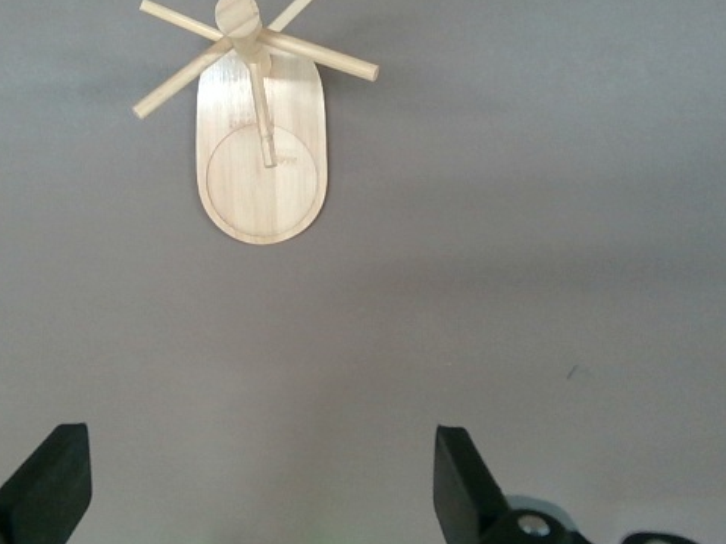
Q: Is the rack at column 261, row 114 positioned to the left or right of the gripper in this frame?
A: Left.
Q: What vertical correction in the tool frame aligns the tool tip with the rack at column 261, row 114? I need it in centimetres.
A: 13.8 cm up.
Q: find the forward offset of the rack at column 261, row 114 from the fingertips along the tool axis
I need it in centimetres.
A: Roughly 34.0 cm.
